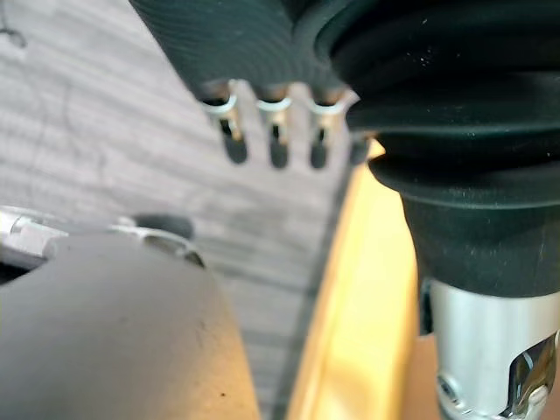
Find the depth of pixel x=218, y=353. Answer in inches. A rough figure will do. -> 6in
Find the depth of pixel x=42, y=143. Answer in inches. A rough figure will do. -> 19in
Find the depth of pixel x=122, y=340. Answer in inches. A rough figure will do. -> 4in
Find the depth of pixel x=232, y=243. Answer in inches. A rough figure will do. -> 23in
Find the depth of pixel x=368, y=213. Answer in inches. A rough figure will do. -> 19in
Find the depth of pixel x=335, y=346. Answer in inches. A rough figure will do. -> 17in
